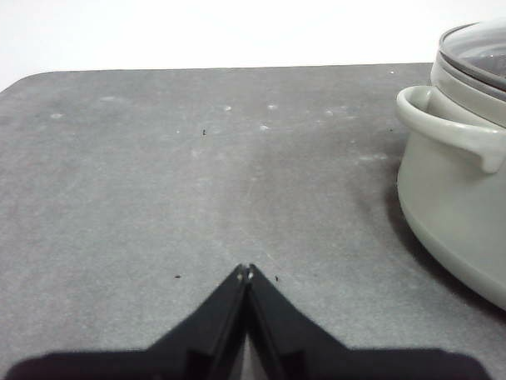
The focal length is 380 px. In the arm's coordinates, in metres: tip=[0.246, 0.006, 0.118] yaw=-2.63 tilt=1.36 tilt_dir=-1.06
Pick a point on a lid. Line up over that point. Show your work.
Lid: pixel (473, 47)
Spot straight below the gripper: below the picture
Offset right in the picture ≈ 0.171 m
Offset up in the picture ≈ 0.213 m
Picture right, in the arm's axes = (cos(yaw), sin(yaw)) = (cos(-2.63), sin(-2.63)) = (-0.872, -0.490)
Picture up, in the arm's axes = (-sin(yaw), cos(yaw)) = (0.490, -0.872)
Move = offset right * picture right + offset up * picture up = 0.171 * (-0.872, -0.490) + 0.213 * (0.490, -0.872) = (-0.045, -0.270) m
New position = tip + move = (0.246, 0.006) + (-0.045, -0.270) = (0.201, -0.264) m
Length of the move = sqrt((-0.045)^2 + (-0.270)^2) = 0.274 m
Lined up already (within 0.02 m)? 0.274 >= 0.02, so no
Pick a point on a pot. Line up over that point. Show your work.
Pot: pixel (451, 181)
Spot straight below the gripper: below the picture
Offset right in the picture ≈ 0.124 m
Offset up in the picture ≈ 0.113 m
Picture right, in the arm's axes = (cos(yaw), sin(yaw)) = (cos(-2.63), sin(-2.63)) = (-0.872, -0.490)
Picture up, in the arm's axes = (-sin(yaw), cos(yaw)) = (0.490, -0.872)
Move = offset right * picture right + offset up * picture up = 0.124 * (-0.872, -0.490) + 0.113 * (0.490, -0.872) = (-0.053, -0.159) m
New position = tip + move = (0.246, 0.006) + (-0.053, -0.159) = (0.193, -0.153) m
Length of the move = sqrt((-0.053)^2 + (-0.159)^2) = 0.168 m
Lined up already (within 0.02 m)? 0.168 >= 0.02, so no
